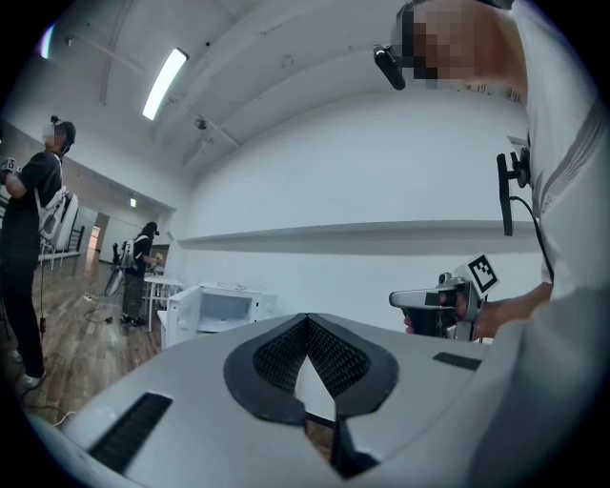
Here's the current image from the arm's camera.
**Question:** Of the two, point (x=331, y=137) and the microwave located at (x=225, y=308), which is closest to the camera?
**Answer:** microwave located at (x=225, y=308)

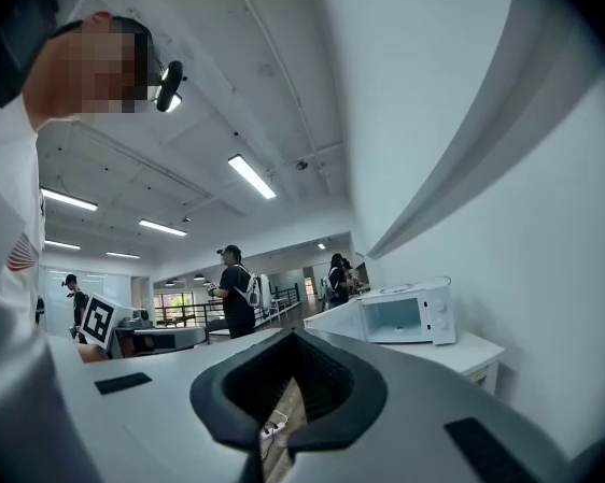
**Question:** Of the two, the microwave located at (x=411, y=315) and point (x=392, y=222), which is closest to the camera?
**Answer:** microwave located at (x=411, y=315)

